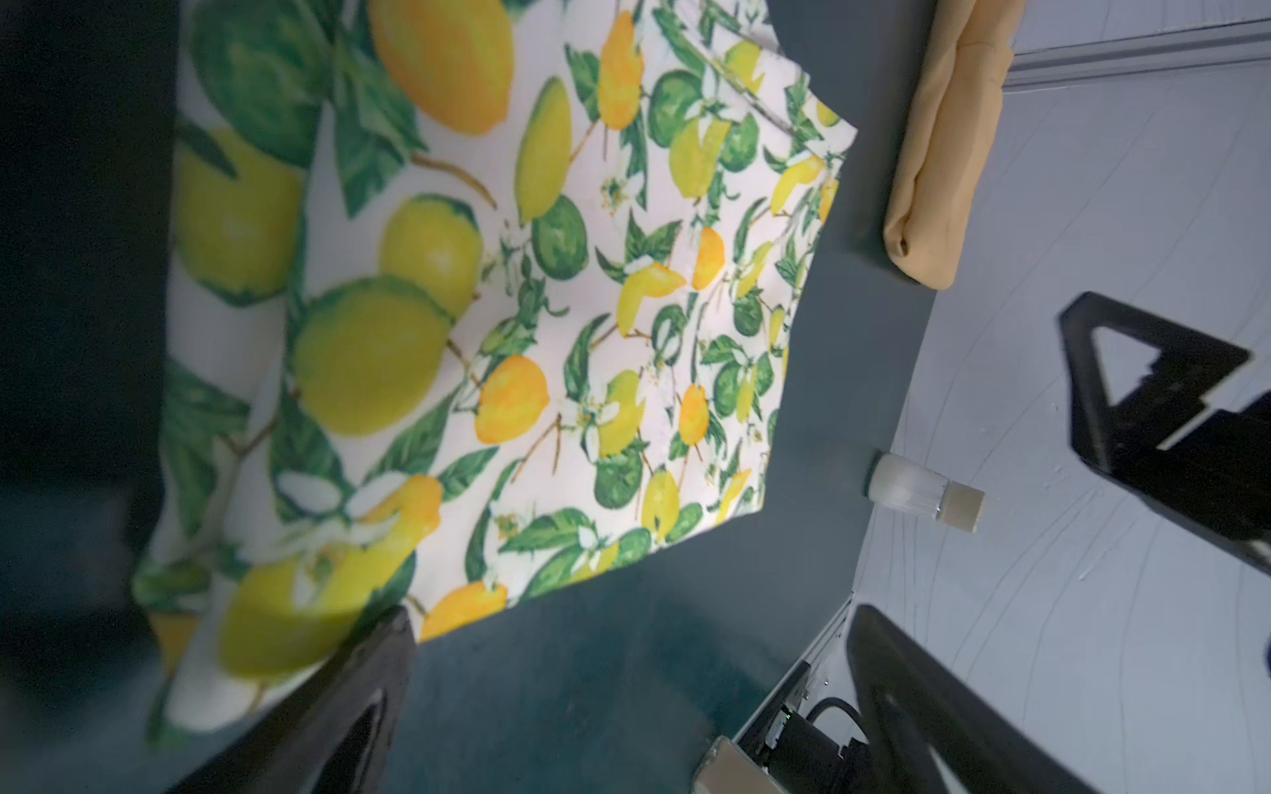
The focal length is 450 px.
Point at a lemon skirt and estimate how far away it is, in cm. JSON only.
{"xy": [500, 208], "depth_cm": 8.8}
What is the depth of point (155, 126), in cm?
6.9
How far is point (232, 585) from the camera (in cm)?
6.8
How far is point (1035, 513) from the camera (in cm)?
54.2
